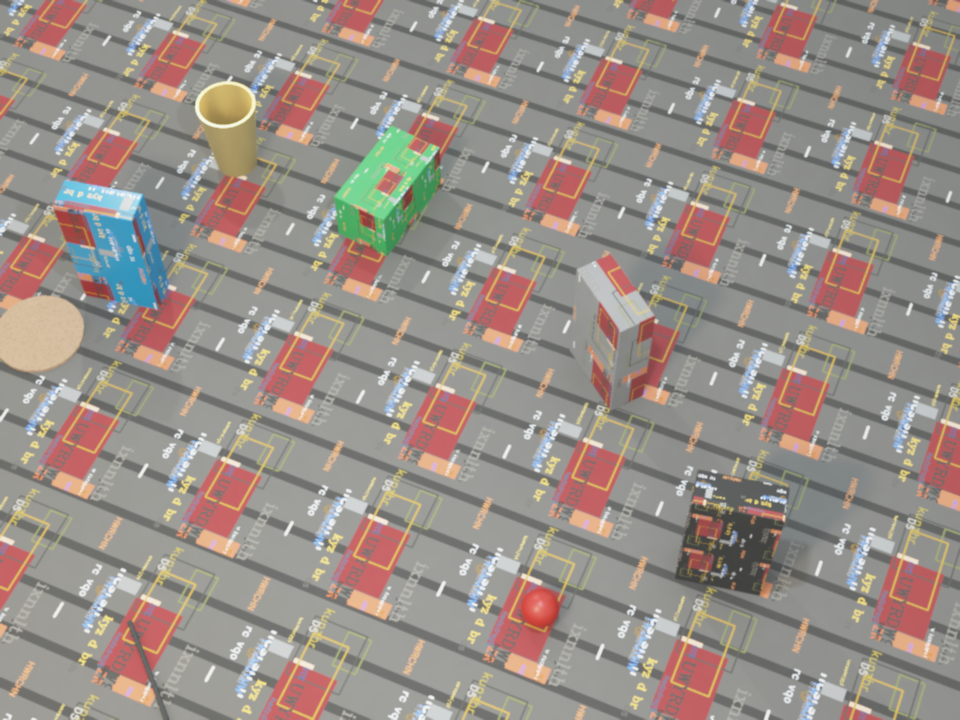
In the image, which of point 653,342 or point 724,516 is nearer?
point 724,516

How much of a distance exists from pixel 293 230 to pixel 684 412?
51.8 cm

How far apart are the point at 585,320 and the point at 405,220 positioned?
11.42 inches

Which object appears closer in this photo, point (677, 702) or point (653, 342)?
point (677, 702)

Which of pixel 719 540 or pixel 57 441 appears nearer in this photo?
pixel 719 540

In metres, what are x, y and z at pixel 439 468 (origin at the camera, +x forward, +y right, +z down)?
(1.796, -0.044, 0.119)

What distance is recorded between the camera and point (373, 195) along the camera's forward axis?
1904mm

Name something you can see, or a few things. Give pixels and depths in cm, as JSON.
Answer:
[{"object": "coaster", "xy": [40, 333], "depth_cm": 188.7}]

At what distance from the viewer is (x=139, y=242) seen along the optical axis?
1.799 m

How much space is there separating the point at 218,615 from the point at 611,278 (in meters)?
0.541

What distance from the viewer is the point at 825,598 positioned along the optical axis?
5.617 ft

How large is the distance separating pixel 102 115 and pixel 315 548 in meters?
0.671

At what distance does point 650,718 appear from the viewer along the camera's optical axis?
1644 mm

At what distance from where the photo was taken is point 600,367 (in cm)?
180.1

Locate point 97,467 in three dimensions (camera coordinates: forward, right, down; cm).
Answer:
(179.8, -41.9, 11.8)

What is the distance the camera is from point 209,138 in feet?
6.403

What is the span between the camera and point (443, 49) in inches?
83.49

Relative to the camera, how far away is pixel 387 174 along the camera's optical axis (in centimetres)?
192.0
